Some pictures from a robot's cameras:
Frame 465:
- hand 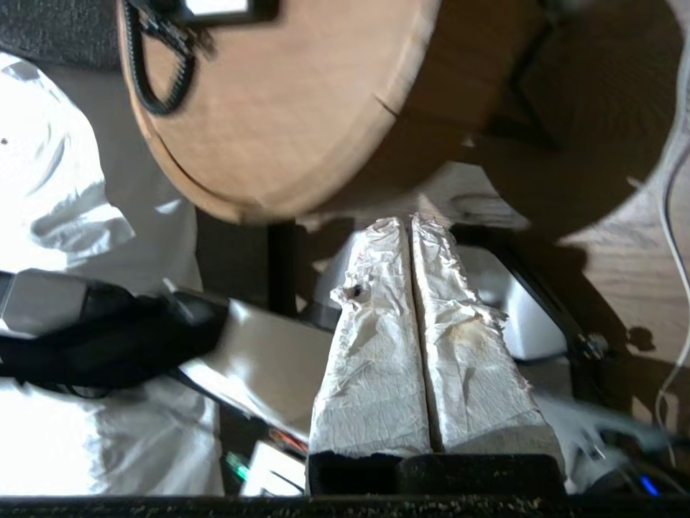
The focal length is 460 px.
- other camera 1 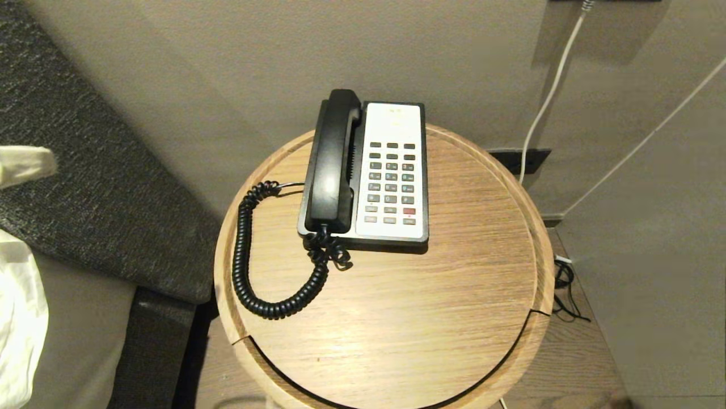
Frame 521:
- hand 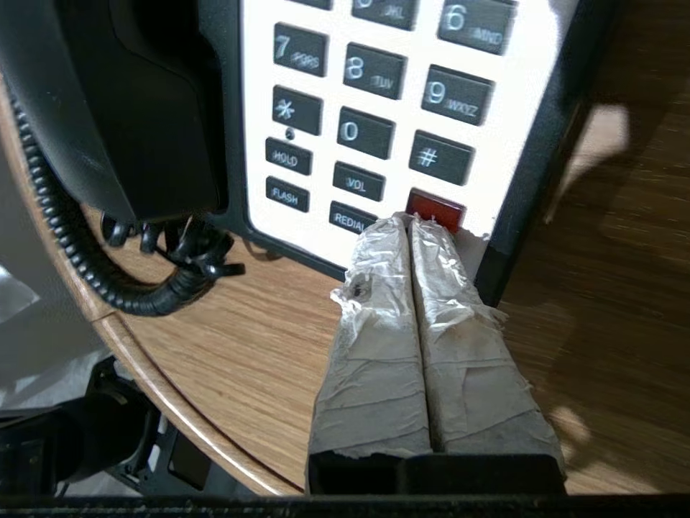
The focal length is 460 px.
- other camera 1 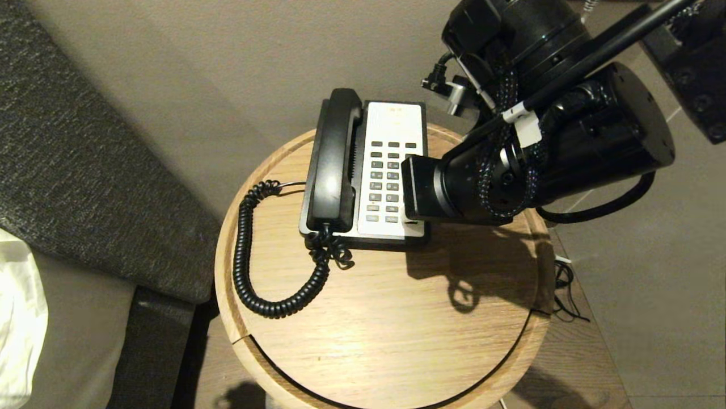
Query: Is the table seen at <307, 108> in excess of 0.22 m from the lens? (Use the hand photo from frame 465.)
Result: Yes
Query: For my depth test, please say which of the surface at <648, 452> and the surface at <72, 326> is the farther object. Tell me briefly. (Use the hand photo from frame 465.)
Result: I'd go with the surface at <648, 452>.
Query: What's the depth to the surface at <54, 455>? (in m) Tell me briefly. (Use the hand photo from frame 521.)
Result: Approximately 0.440 m.
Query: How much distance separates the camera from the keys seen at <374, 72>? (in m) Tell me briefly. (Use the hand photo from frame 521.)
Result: That's 0.101 m.
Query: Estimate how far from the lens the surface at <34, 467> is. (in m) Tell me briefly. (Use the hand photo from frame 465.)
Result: Depth: 1.035 m.
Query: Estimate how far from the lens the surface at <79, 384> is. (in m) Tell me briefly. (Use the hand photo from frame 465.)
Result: The camera is 0.324 m from the surface at <79, 384>.
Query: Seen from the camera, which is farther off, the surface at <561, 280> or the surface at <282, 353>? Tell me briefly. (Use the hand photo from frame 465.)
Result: Looks like the surface at <561, 280>.
